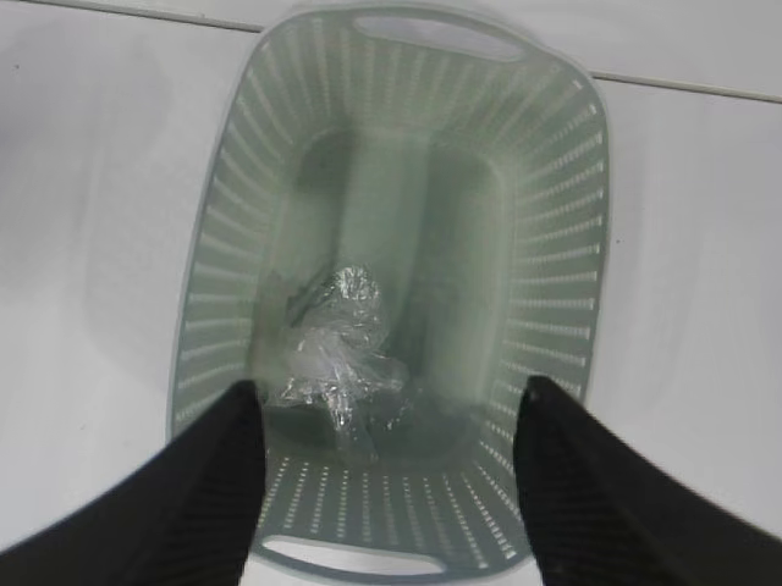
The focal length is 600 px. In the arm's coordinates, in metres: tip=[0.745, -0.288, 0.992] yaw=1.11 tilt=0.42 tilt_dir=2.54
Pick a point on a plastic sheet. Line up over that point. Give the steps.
Plastic sheet: at (336, 354)
Spot straight below the gripper: (360, 321)
Gap right in the image ≈ -0.011 m
Gap up in the image ≈ -0.014 m
Image right, in the arm's axes = (cos(yaw), sin(yaw)) = (cos(1.11), sin(1.11)) = (0.445, 0.896)
Image up, in the arm's axes = (-sin(yaw), cos(yaw)) = (-0.896, 0.445)
Move = gap right · image right + gap up · image up = -0.011 · (0.445, 0.896) + (-0.014) · (-0.896, 0.445) = (0.008, -0.016) m
New position = tip + move = (0.745, -0.288) + (0.008, -0.016) = (0.753, -0.304) m
Length of the move = √(0.008² + (-0.016)²) = 0.018 m
Lined up before moving (within 0.02 m)? 0.018 < 0.02, so yes
